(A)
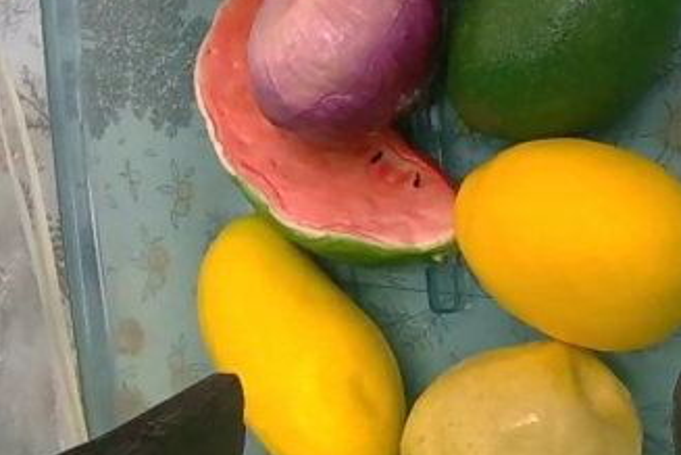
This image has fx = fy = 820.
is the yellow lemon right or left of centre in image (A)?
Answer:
right
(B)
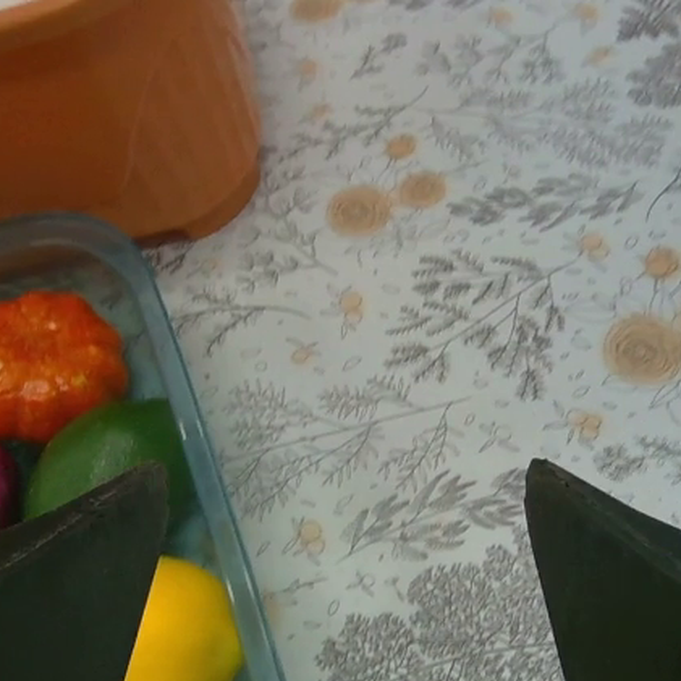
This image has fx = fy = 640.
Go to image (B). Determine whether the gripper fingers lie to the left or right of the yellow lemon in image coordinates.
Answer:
right
